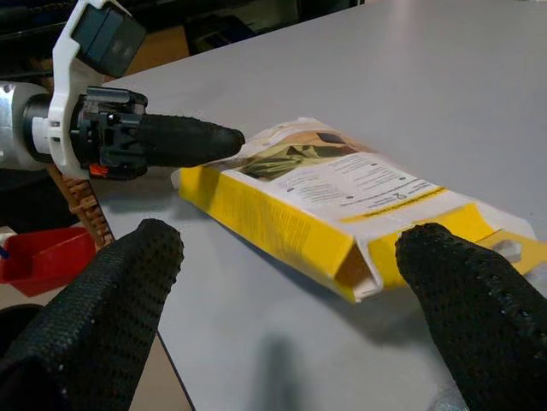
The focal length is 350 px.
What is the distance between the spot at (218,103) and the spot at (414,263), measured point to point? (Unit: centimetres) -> Roughly 31.0 cm in a straight line.
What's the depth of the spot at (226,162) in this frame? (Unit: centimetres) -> It's roughly 22.3 cm from the lens.
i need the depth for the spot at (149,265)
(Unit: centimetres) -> Somewhere near 8.1 cm.
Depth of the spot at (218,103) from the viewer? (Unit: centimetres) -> 36.3 cm.
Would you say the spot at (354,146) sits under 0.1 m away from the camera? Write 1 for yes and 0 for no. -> 0
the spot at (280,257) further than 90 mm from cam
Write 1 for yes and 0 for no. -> 1
